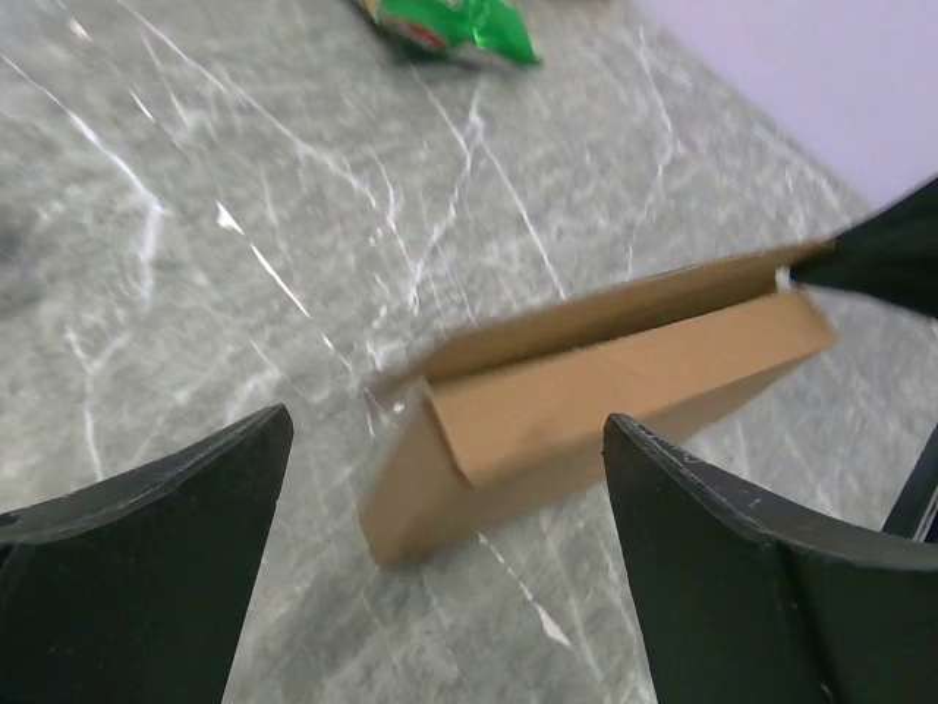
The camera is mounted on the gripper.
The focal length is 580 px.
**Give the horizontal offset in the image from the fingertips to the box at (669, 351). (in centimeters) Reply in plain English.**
Should be 8.4cm to the right.

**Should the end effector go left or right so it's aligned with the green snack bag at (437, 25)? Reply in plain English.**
Left, no doubt.

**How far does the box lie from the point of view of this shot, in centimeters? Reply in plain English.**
Its depth is about 22.3cm.

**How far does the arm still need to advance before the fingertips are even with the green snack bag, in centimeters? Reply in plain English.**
About 40.0cm along the axis.

